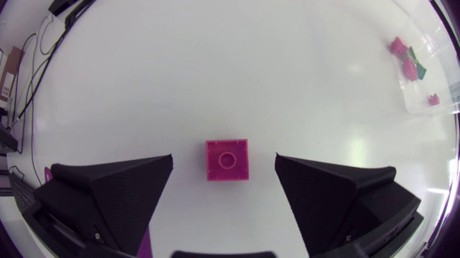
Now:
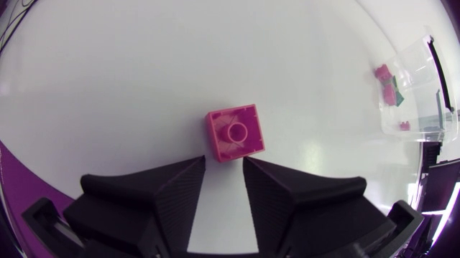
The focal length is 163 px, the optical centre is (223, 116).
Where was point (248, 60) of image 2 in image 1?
[243, 72]
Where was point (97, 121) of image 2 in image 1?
[129, 143]
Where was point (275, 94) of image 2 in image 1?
[274, 98]
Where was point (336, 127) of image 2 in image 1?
[348, 117]
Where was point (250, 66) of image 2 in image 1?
[246, 77]
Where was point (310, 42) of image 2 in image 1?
[306, 37]
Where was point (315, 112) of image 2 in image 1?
[319, 107]
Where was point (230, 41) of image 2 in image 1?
[225, 59]
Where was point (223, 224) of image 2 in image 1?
[237, 219]
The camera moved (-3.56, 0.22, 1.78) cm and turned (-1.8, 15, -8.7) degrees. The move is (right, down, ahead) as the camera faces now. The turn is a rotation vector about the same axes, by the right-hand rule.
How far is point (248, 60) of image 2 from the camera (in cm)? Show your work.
Same point in image 1: (243, 72)
Lens distortion: small
Corrected for the turn = (243, 72) rotated by (1.8, -15, 8.7) degrees = (207, 67)
Parallax in x = 207 − 248 = -41 px
Pixels from centre = 207 − 223 = -16 px
Depth = (focal length × move right − pixels from centre × move ahead) / parallax = (163 × (-3.56) − (-16) × 1.78) / (-41) = (-580.28 − (-28.48)) / (-41) = -551.8 / (-41) = 13.5 cm
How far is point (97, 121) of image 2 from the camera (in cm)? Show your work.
Same point in image 1: (129, 143)
Lens distortion: too large to triangulate
Depth by eye ≈ 9.9 cm
